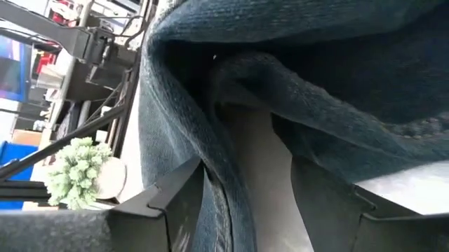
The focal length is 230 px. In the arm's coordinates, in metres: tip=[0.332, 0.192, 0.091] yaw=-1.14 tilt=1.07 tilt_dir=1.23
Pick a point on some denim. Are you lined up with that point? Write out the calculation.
Denim: pixel (337, 62)
Going straight down, the gripper lands at: (248, 165)
Offset right in the picture ≈ 0.018 m
Offset up in the picture ≈ 0.077 m
Picture right, in the arm's axes = (cos(yaw), sin(yaw)) = (cos(-1.14), sin(-1.14)) = (0.418, -0.909)
Picture up, in the arm's axes = (-sin(yaw), cos(yaw)) = (0.909, 0.418)
Move = offset right × picture right + offset up × picture up = 0.018 × (0.418, -0.909) + 0.077 × (0.909, 0.418) = (0.078, 0.016) m
Goal = tip + move = (0.332, 0.192) + (0.078, 0.016) = (0.410, 0.208) m
Length of the move = √(0.078² + 0.016²) = 0.080 m
Lined up (within 0.02 m)? 0.080 ≥ 0.02, so no
